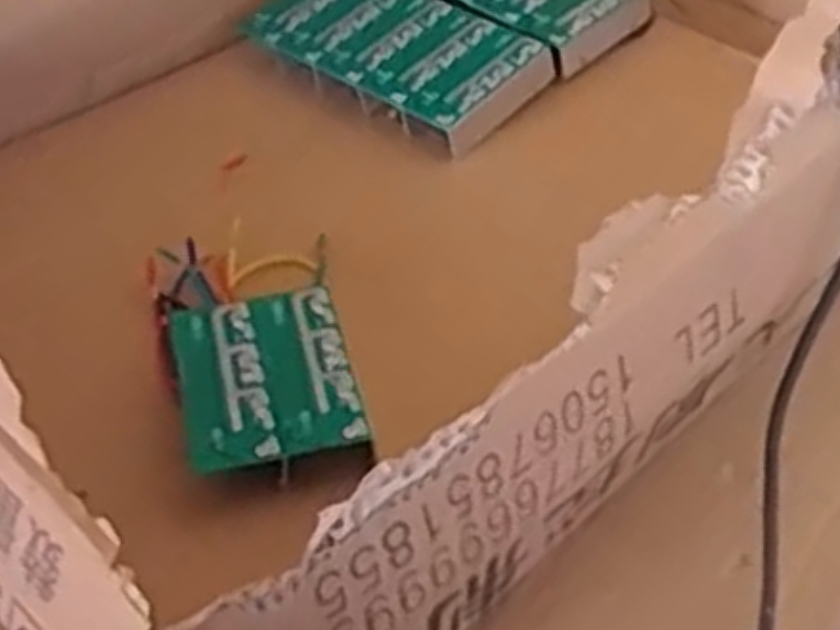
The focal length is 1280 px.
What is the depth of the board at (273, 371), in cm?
51.1
